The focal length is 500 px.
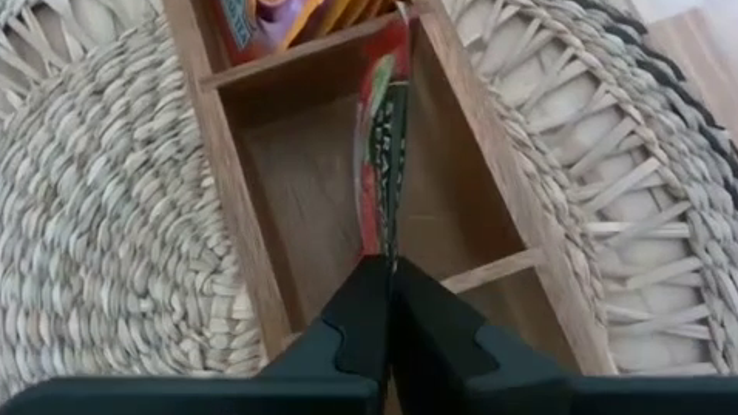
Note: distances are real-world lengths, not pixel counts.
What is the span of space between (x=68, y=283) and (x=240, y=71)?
10.8 cm

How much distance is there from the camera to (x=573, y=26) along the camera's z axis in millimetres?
200

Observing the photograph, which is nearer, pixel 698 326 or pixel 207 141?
pixel 207 141

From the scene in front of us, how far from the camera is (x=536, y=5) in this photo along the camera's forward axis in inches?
8.02

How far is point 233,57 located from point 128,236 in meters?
0.078

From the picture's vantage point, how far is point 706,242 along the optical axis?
18.2 cm

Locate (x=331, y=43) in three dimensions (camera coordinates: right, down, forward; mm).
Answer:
(-11, -48, 145)

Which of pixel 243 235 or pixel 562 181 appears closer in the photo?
pixel 243 235

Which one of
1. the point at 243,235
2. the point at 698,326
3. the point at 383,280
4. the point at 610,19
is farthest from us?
the point at 610,19

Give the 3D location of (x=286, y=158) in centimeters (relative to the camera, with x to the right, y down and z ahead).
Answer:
(-3.0, -1.8, 18.1)

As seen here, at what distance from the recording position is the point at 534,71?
0.651 feet

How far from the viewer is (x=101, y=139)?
0.194 metres

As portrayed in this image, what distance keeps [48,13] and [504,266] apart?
21.8cm

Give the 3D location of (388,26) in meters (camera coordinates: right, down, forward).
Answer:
(0.006, -0.054, 0.147)

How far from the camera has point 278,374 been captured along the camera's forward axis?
2.31 inches

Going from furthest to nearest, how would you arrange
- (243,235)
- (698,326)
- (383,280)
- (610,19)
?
(610,19) → (698,326) → (243,235) → (383,280)

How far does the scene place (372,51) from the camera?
0.155m

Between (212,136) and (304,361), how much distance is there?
0.311ft

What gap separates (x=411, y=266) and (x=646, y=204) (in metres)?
0.126

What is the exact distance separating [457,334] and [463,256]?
102 mm

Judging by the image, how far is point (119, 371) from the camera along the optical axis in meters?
0.173

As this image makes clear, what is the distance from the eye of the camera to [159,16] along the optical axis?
207mm

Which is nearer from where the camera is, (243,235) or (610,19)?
(243,235)
